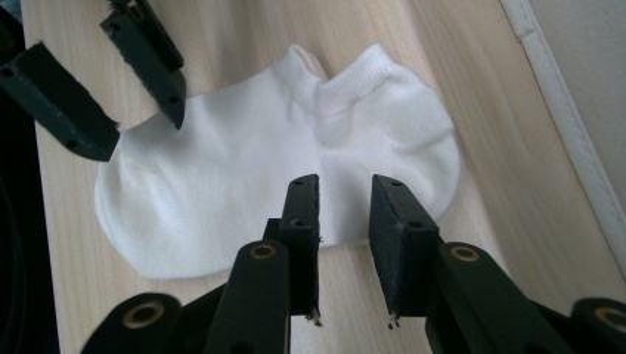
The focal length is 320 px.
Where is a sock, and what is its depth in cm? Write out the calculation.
Pixel: (236, 161)
Edges: (95, 194), (448, 115)
Apparent size = sqrt((448 - 95)^2 + (194 - 115)^2) = 362 px
Physical size: about 16.8 cm
Depth = focal length * physical size / apparent size = 320 * 16.8 / 362 = 14.9 cm
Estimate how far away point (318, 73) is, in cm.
14.3
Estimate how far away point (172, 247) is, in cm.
14.9
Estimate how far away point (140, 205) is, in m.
0.154
